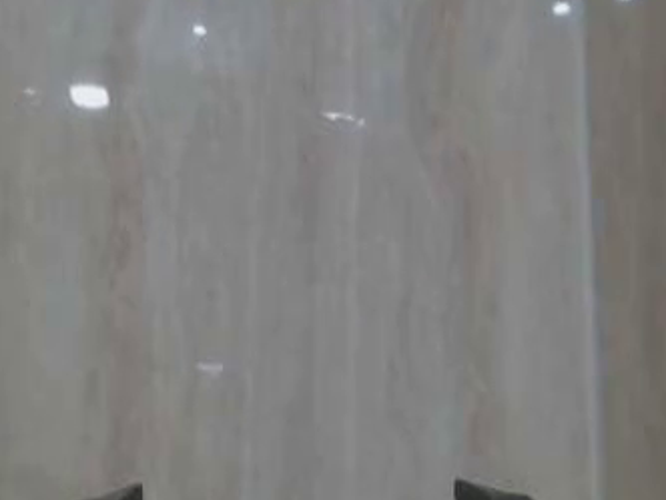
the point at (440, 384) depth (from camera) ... 38.1 cm
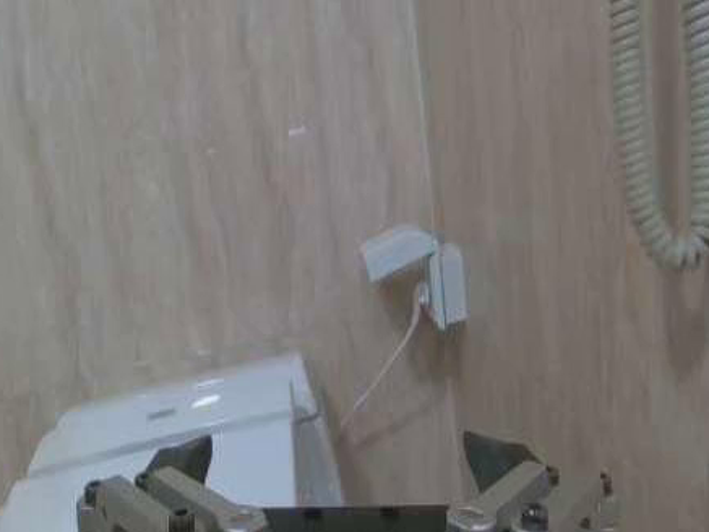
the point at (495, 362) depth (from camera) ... 74.4 cm
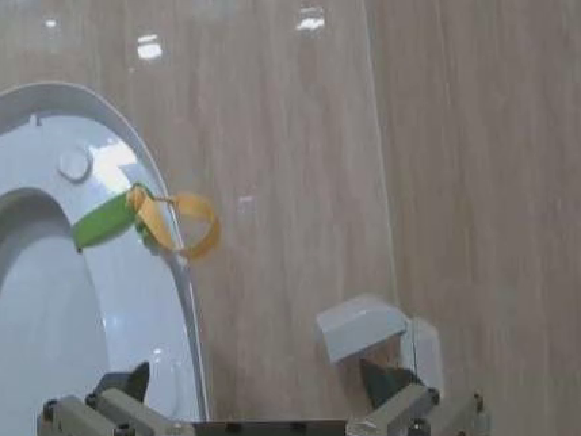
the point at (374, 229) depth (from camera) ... 73.8 cm
